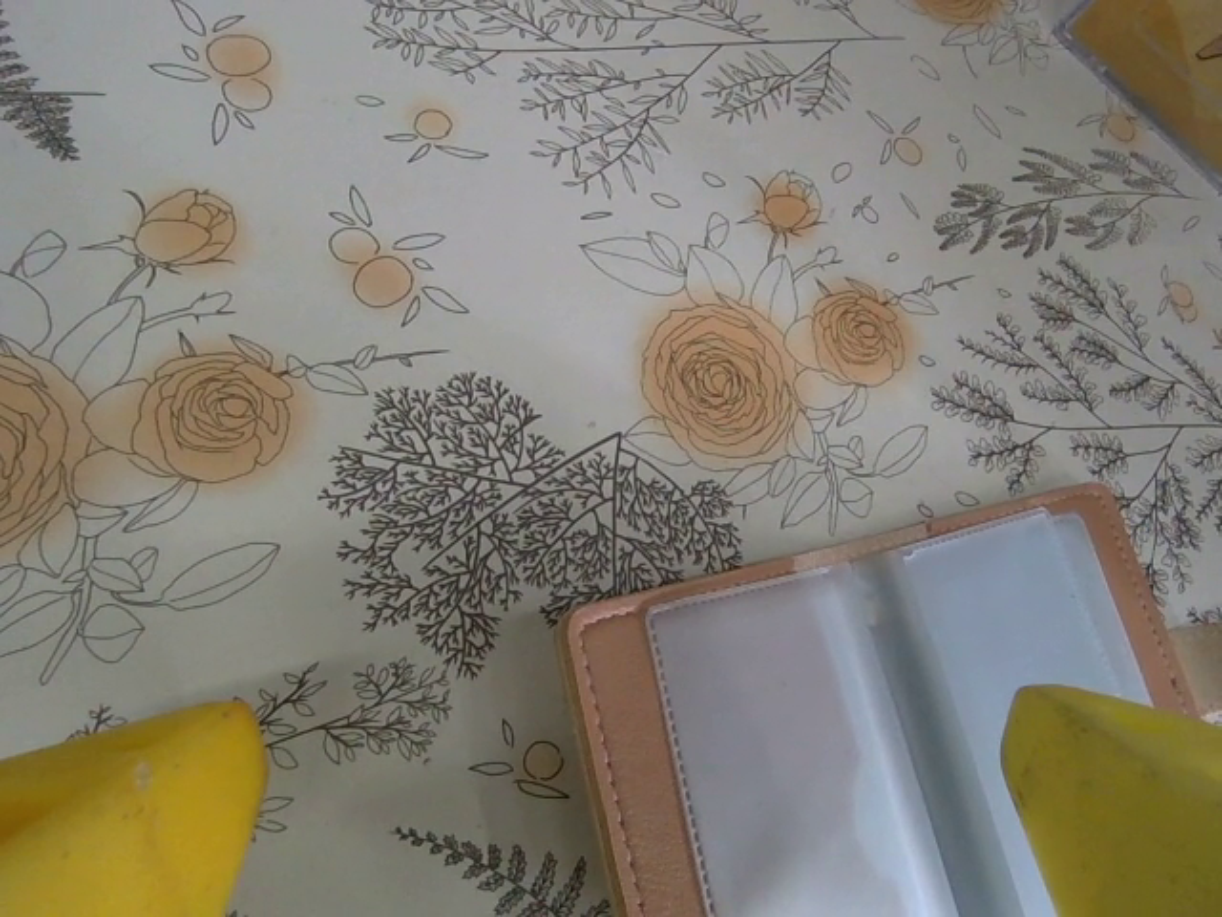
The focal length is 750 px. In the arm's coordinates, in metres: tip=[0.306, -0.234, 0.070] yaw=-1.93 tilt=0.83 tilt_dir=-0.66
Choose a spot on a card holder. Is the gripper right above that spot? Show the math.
Card holder: at (791, 717)
Spot straight below the gripper: (547, 726)
Offset right in the picture ≈ 0.051 m
Offset up in the picture ≈ 0.001 m
Picture right, in the arm's axes = (cos(yaw), sin(yaw)) = (cos(-1.93), sin(-1.93)) = (-0.352, -0.936)
Picture up, in the arm's axes = (-sin(yaw), cos(yaw)) = (0.936, -0.352)
Move = offset right * picture right + offset up * picture up = 0.051 * (-0.352, -0.936) + 0.001 * (0.936, -0.352) = (-0.017, -0.048) m
Target = tip + move = (0.306, -0.234) + (-0.017, -0.048) = (0.289, -0.282) m
Length of the move = sqrt((-0.017)^2 + (-0.048)^2) = 0.051 m
Lined up (within 0.02 m)? 0.051 >= 0.02, so no
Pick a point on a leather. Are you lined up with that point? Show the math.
Leather: at (604, 639)
Spot straight below the gripper: (547, 726)
Offset right in the picture ≈ 0.009 m
Offset up in the picture ≈ 0.016 m
Picture right, in the arm's axes = (cos(yaw), sin(yaw)) = (cos(-1.93), sin(-1.93)) = (-0.352, -0.936)
Picture up, in the arm's axes = (-sin(yaw), cos(yaw)) = (0.936, -0.352)
Move = offset right * picture right + offset up * picture up = 0.009 * (-0.352, -0.936) + 0.016 * (0.936, -0.352) = (0.012, -0.014) m
Target = tip + move = (0.306, -0.234) + (0.012, -0.014) = (0.318, -0.248) m
Length of the move = sqrt(0.012^2 + (-0.014)^2) = 0.018 m
Lined up (within 0.02 m)? 0.018 < 0.02, so yes
